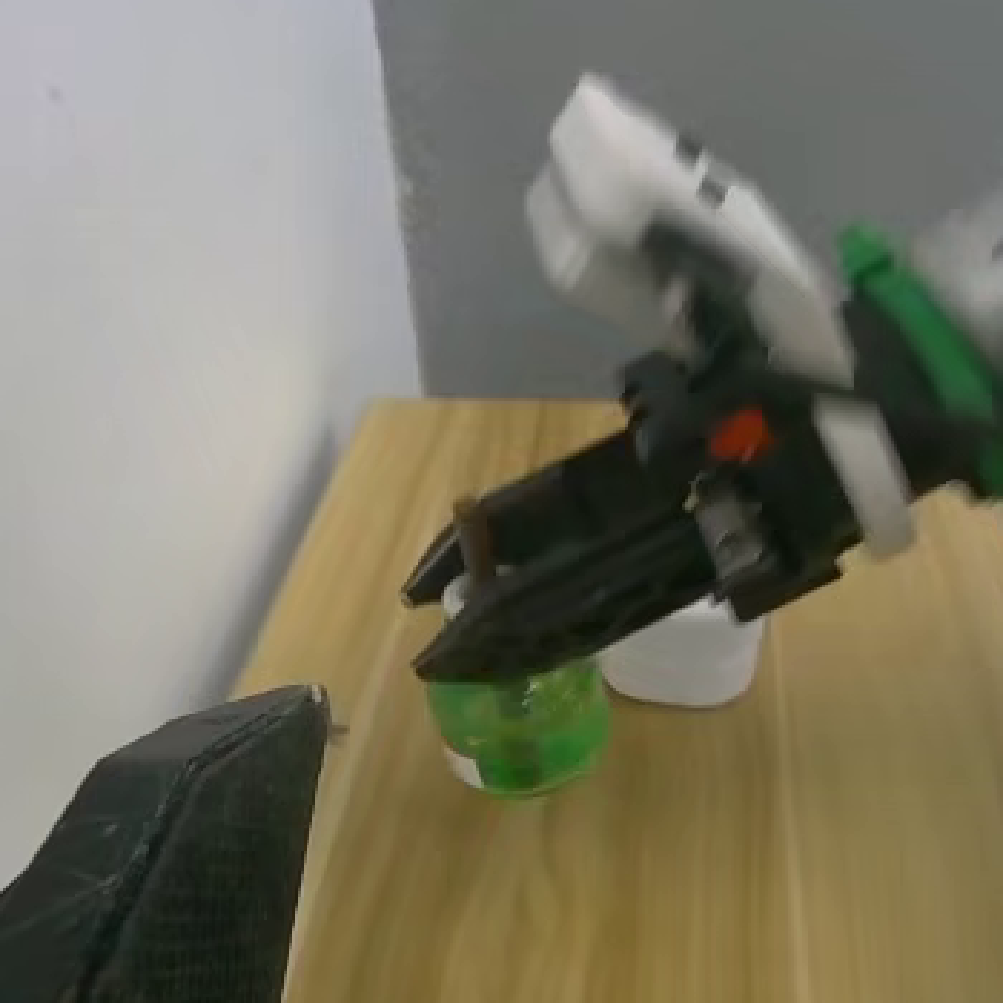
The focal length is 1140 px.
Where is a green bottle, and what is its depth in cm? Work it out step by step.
Location: (522, 729)
Opposite edges: (446, 744), (607, 720)
Apparent span = sqrt((607 - 446)**2 + (744 - 720)**2) = 163 px
Real span ~ 4.5 cm
Depth = focal length * real span / apparent span = 1140 * 4.5 / 163 = 31.5 cm
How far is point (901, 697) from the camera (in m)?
0.387
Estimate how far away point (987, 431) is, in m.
0.242
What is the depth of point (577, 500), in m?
0.264
